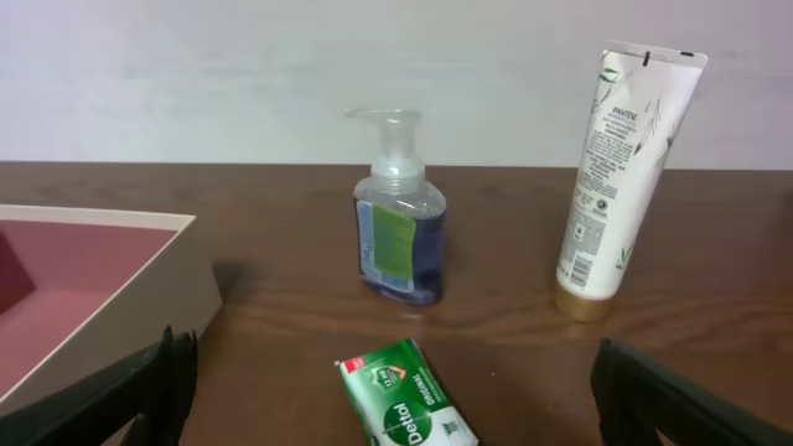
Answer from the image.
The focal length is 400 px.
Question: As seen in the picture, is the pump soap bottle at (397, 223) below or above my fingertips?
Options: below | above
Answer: above

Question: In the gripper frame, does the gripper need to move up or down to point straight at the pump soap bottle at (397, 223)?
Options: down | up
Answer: down

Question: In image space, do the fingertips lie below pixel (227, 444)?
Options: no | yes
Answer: no

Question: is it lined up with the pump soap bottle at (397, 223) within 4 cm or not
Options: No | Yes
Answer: No

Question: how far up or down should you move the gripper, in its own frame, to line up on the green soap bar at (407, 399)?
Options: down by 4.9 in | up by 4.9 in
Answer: down by 4.9 in

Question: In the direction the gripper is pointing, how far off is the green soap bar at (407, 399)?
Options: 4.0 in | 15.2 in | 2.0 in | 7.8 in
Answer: 4.0 in

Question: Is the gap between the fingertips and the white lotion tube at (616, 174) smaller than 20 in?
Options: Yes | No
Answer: Yes

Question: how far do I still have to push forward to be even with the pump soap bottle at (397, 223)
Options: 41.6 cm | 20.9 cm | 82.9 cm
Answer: 20.9 cm

